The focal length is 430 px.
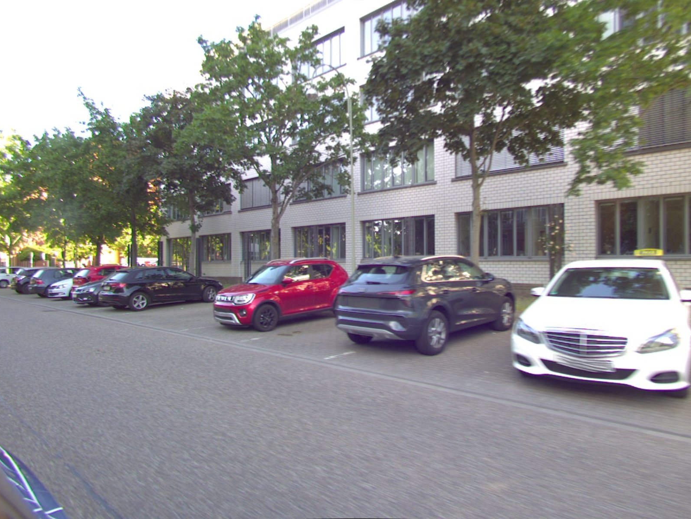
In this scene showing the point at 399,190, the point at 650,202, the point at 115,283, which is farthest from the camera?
the point at 399,190

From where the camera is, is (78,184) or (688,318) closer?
(688,318)

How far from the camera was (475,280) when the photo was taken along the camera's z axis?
25.8 ft

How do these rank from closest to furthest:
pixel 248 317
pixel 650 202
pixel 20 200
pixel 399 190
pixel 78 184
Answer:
pixel 248 317
pixel 650 202
pixel 399 190
pixel 78 184
pixel 20 200

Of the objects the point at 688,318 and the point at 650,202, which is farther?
the point at 650,202

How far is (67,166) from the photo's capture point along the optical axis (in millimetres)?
23489

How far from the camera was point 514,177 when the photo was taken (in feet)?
56.1

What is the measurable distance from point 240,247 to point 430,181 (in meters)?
15.7

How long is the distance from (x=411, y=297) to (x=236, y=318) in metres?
4.59

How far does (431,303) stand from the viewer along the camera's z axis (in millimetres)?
6449

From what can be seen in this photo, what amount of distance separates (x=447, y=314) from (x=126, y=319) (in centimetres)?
950

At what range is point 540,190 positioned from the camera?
1639 cm

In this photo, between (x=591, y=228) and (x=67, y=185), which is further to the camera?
(x=67, y=185)

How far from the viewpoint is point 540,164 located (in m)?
16.6

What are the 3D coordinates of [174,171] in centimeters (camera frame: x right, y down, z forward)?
(-798, -397, 2045)

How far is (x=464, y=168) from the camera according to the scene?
61.6ft

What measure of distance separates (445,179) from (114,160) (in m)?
17.3

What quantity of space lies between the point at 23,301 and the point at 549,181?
77.5ft

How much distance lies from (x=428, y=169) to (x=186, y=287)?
1198 cm

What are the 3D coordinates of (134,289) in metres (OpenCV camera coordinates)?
(-7.03, 0.98, 14.69)

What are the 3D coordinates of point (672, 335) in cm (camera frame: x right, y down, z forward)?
(334, 75, 429)

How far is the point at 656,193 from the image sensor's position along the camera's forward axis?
13.9m

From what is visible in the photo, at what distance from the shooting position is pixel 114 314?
46.2ft
